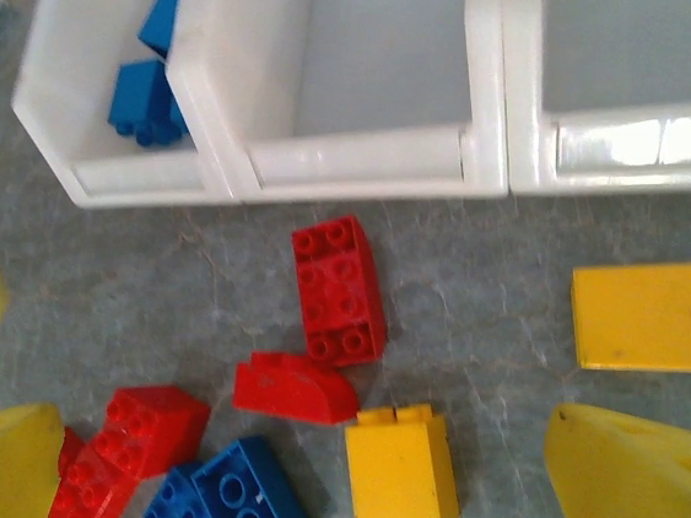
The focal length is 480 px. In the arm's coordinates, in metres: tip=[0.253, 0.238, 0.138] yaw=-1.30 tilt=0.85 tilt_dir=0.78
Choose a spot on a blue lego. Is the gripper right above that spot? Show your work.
Blue lego: at (247, 496)
Spot straight below the gripper: (448, 400)
Gap right in the picture ≈ -0.084 m
Gap up in the picture ≈ -0.041 m
Picture right, in the arm's axes = (cos(yaw), sin(yaw)) = (cos(-1.30), sin(-1.30)) = (0.267, -0.964)
Picture up, in the arm's axes = (-sin(yaw), cos(yaw)) = (0.964, 0.267)
Move = gap right · picture right + gap up · picture up = -0.084 · (0.267, -0.964) + (-0.041) · (0.964, 0.267) = (-0.062, 0.070) m
Target = tip + move = (0.253, 0.238) + (-0.062, 0.070) = (0.191, 0.308) m
Distance to move = √((-0.062)² + 0.070²) = 0.094 m
Lined up (within 0.02 m)? 0.094 ≥ 0.02, so no
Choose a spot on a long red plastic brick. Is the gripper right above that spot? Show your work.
Long red plastic brick: at (155, 425)
Spot straight below the gripper: (448, 400)
Gap right in the picture ≈ -0.123 m
Gap up in the picture ≈ -0.013 m
Picture right, in the arm's axes = (cos(yaw), sin(yaw)) = (cos(-1.30), sin(-1.30)) = (0.267, -0.964)
Picture up, in the arm's axes = (-sin(yaw), cos(yaw)) = (0.964, 0.267)
Move = gap right · picture right + gap up · picture up = -0.123 · (0.267, -0.964) + (-0.013) · (0.964, 0.267) = (-0.045, 0.115) m
Target = tip + move = (0.253, 0.238) + (-0.045, 0.115) = (0.208, 0.353) m
Distance to move = √((-0.045)² + 0.115²) = 0.123 m
Lined up (within 0.02 m)? 0.123 ≥ 0.02, so no
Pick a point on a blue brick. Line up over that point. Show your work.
Blue brick: at (155, 34)
Spot straight below the gripper: (448, 400)
Gap right in the picture ≈ -0.144 m
Gap up in the picture ≈ 0.202 m
Picture right, in the arm's axes = (cos(yaw), sin(yaw)) = (cos(-1.30), sin(-1.30)) = (0.267, -0.964)
Picture up, in the arm's axes = (-sin(yaw), cos(yaw)) = (0.964, 0.267)
Move = gap right · picture right + gap up · picture up = -0.144 · (0.267, -0.964) + 0.202 · (0.964, 0.267) = (0.156, 0.193) m
Target = tip + move = (0.253, 0.238) + (0.156, 0.193) = (0.409, 0.431) m
Distance to move = √(0.156² + 0.193²) = 0.248 m
Lined up to begin with (within 0.02 m)? 0.248 ≥ 0.02, so no
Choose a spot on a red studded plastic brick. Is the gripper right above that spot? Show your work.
Red studded plastic brick: at (335, 263)
Spot straight below the gripper: (448, 400)
Gap right in the picture ≈ -0.039 m
Gap up in the picture ≈ 0.057 m
Picture right, in the arm's axes = (cos(yaw), sin(yaw)) = (cos(-1.30), sin(-1.30)) = (0.267, -0.964)
Picture up, in the arm's axes = (-sin(yaw), cos(yaw)) = (0.964, 0.267)
Move = gap right · picture right + gap up · picture up = -0.039 · (0.267, -0.964) + 0.057 · (0.964, 0.267) = (0.045, 0.053) m
Target = tip + move = (0.253, 0.238) + (0.045, 0.053) = (0.298, 0.291) m
Distance to move = √(0.045² + 0.053²) = 0.070 m
Lined up (within 0.02 m)? 0.070 ≥ 0.02, so no
